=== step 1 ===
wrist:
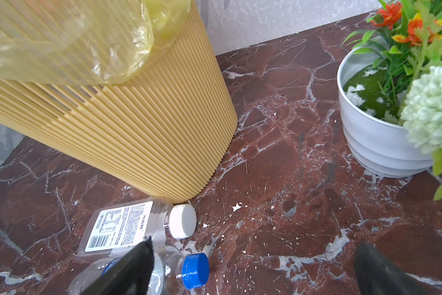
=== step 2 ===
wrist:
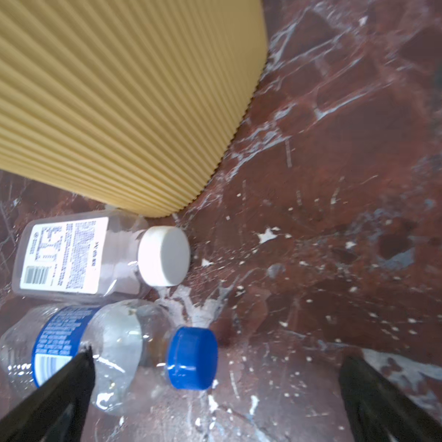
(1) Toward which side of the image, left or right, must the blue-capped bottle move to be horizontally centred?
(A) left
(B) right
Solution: B
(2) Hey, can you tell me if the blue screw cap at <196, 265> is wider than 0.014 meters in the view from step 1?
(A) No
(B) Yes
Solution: B
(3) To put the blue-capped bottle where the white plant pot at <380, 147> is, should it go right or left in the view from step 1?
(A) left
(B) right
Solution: B
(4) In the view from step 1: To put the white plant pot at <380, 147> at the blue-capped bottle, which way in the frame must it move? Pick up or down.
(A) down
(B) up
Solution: A
